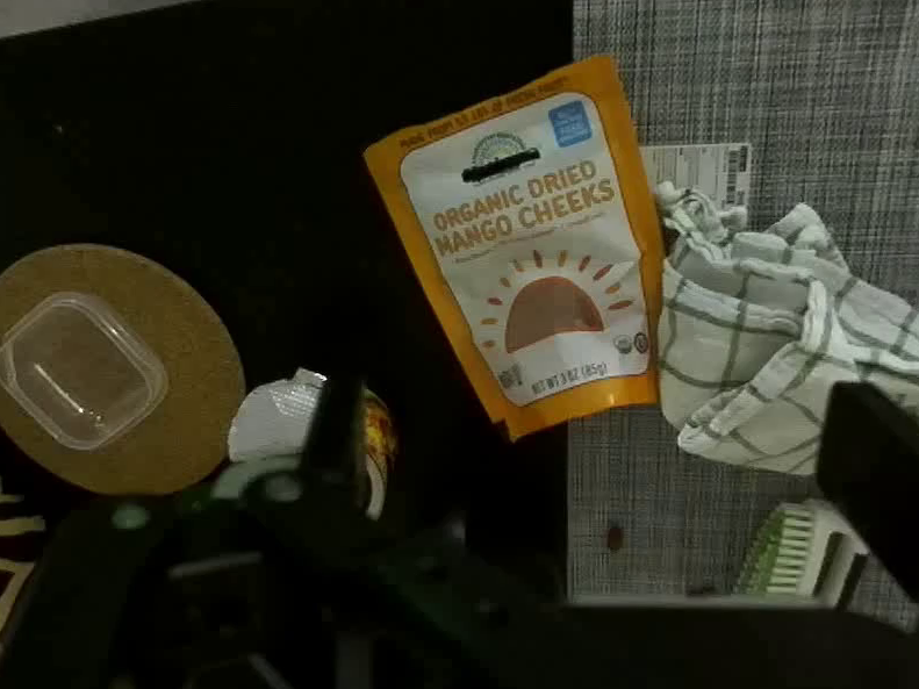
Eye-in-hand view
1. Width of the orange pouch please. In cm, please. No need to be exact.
Probably around 14 cm.
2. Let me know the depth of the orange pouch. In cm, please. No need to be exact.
That's 47 cm.
